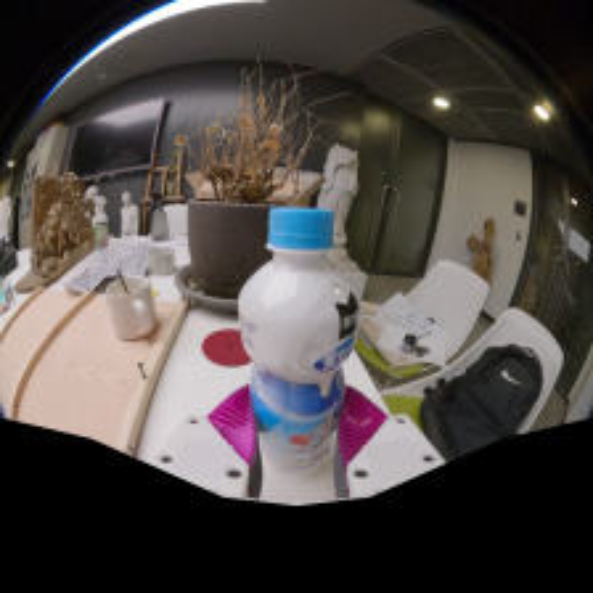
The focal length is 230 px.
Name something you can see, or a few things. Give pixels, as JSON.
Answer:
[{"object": "table", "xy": [80, 358]}, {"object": "black bag", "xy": [485, 398]}]

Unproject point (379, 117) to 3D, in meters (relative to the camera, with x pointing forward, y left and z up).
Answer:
(2.298, -1.124, 2.434)

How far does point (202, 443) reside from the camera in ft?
0.243

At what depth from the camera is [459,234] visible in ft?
9.412

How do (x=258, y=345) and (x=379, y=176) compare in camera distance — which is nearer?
(x=258, y=345)

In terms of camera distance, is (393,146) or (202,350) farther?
(393,146)

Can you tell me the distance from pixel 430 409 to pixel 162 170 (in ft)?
9.233

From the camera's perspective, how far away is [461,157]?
2.459 metres

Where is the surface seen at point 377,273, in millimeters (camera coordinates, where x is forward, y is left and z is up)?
(3402, -1216, 326)

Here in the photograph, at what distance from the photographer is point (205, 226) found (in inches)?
14.73

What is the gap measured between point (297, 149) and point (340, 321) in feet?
9.006

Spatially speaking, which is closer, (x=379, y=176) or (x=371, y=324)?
(x=371, y=324)

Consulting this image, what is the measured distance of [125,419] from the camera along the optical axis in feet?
0.531

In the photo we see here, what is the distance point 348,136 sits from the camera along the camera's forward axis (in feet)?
7.755

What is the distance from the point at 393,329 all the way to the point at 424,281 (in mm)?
374

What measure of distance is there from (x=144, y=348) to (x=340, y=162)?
2.142 metres

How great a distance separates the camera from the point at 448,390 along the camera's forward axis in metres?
0.556

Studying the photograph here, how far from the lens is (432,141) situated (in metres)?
2.572
